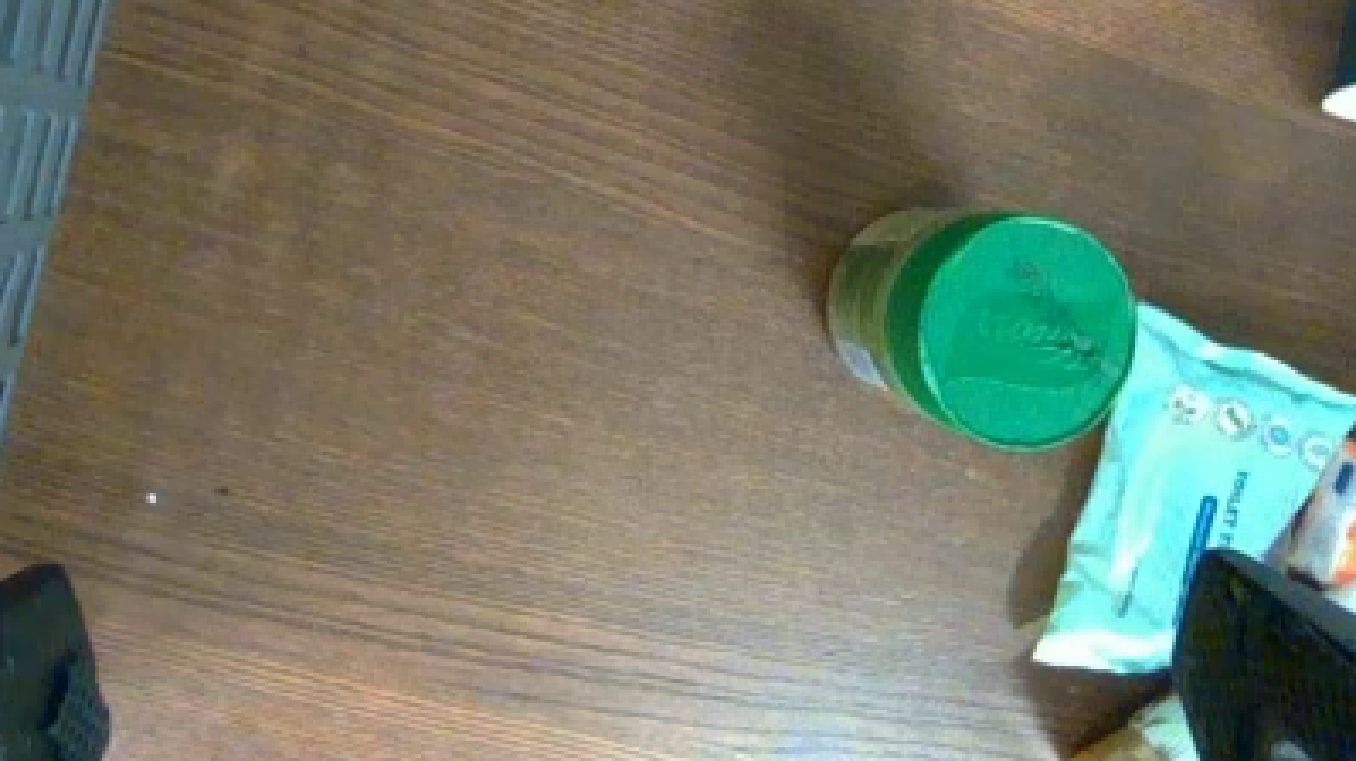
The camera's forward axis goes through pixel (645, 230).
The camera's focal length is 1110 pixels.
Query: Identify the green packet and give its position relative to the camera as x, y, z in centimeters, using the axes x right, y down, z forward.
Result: (19.9, 6.7, 37.5)
